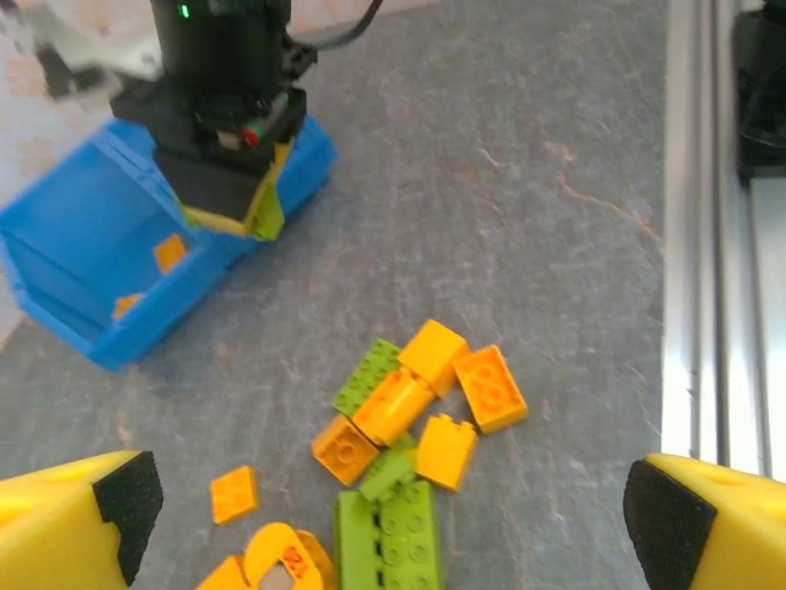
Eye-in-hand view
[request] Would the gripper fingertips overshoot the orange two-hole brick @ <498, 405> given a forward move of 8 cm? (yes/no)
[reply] no
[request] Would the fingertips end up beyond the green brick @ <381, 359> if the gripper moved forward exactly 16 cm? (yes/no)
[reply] no
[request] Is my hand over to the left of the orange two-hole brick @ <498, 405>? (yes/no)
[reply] yes
